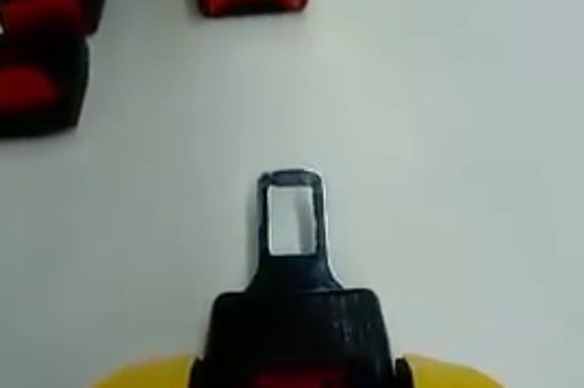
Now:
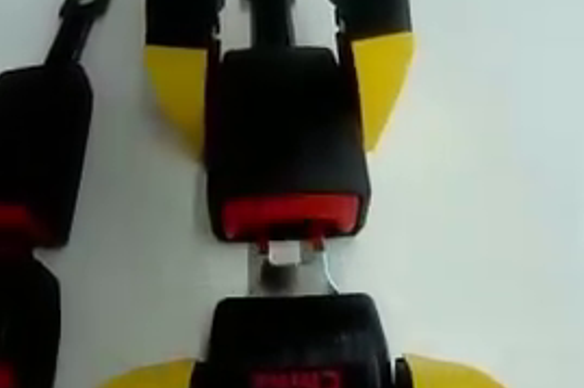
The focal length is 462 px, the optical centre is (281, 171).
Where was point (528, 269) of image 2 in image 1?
[448, 39]
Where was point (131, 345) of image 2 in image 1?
[142, 85]
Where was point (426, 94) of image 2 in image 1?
out of view
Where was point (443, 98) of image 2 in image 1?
out of view
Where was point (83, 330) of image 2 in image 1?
[105, 82]
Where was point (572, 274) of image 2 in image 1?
[487, 47]
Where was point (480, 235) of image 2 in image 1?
[406, 17]
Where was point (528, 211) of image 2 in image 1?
[446, 7]
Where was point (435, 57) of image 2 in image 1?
out of view
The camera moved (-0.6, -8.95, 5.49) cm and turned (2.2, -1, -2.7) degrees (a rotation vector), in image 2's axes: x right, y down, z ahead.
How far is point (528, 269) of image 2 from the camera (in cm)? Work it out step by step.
In image 1: (448, 39)
Lens distortion: too large to triangulate
Estimated depth: about 15.4 cm
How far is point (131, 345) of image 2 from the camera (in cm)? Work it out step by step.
In image 1: (142, 85)
Lens distortion: too large to triangulate
Estimated depth: about 13.8 cm
